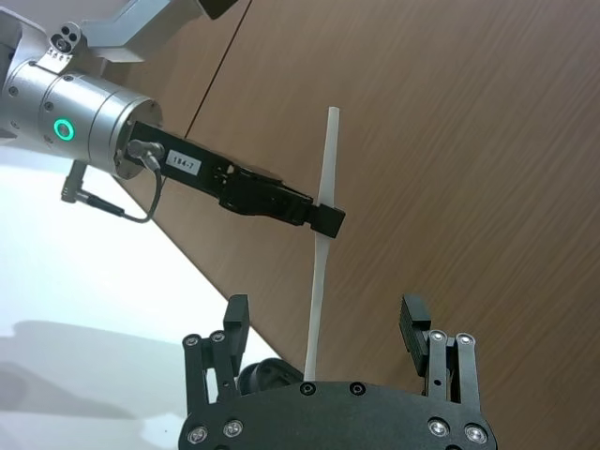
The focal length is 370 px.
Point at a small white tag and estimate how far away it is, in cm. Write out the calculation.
Position in the image: (178, 159)
Edge pixels: (168, 156), (199, 169)
Span in the image = sqrt((199 - 168)^2 + (169 - 156)^2) = 34 px
Actual span ≈ 2.1 cm
Depth = focal length * actual span / span in the image = 370 * 2.1 / 34 = 22.9 cm
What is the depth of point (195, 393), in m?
0.129
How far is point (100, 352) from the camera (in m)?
0.395
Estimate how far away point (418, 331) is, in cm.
15.3
